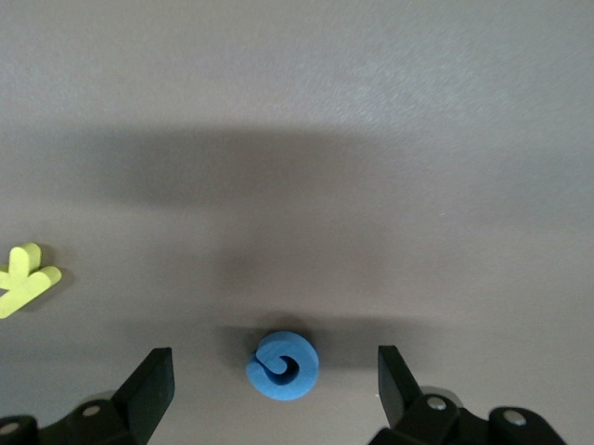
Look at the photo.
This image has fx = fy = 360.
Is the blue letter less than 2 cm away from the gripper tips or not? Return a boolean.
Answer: True
